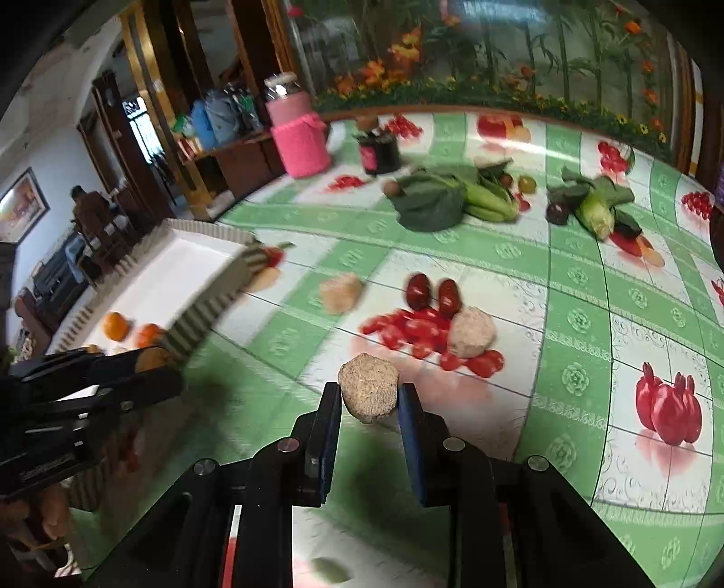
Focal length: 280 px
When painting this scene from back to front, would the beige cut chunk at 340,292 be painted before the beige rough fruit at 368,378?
yes

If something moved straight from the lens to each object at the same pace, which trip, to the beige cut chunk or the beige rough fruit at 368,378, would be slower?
the beige cut chunk

